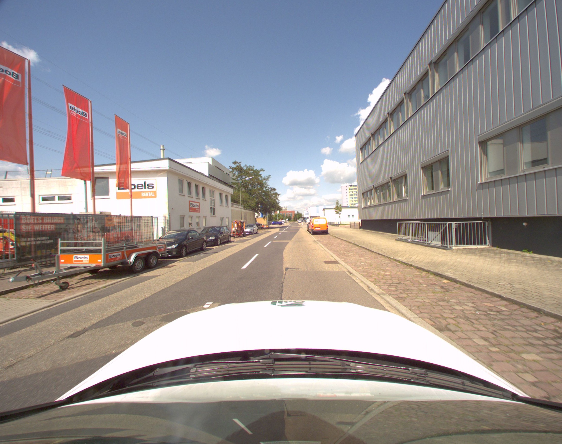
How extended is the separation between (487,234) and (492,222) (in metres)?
0.51

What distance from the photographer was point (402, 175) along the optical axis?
46.4 feet

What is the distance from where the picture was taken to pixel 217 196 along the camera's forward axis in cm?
2526

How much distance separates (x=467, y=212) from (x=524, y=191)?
227 centimetres

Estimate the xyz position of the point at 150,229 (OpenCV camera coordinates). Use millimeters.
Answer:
(-8853, 586, 13872)

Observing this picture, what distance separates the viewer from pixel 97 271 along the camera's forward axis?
6269mm

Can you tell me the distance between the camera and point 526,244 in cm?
679

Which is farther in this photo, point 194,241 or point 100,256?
point 194,241

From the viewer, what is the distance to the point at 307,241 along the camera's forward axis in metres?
16.3

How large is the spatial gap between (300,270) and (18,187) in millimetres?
23138

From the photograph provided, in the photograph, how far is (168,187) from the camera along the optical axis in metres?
16.0

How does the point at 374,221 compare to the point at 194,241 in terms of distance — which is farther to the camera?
the point at 374,221

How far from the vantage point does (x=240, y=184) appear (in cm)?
4764

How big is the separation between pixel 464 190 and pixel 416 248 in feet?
10.1

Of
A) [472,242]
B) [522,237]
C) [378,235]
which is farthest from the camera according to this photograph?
[378,235]

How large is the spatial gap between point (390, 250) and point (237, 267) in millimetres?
6719

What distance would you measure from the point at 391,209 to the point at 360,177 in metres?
8.69

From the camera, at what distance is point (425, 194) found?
11.7 metres

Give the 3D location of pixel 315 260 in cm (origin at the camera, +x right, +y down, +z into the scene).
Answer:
(125, 161, 866)

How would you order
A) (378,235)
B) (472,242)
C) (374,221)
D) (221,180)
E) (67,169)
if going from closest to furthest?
(472,242), (67,169), (378,235), (374,221), (221,180)

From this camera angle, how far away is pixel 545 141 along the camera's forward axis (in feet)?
19.6

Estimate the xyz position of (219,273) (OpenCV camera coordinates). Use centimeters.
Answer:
(-213, 169, 690)

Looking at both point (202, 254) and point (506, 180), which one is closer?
point (506, 180)
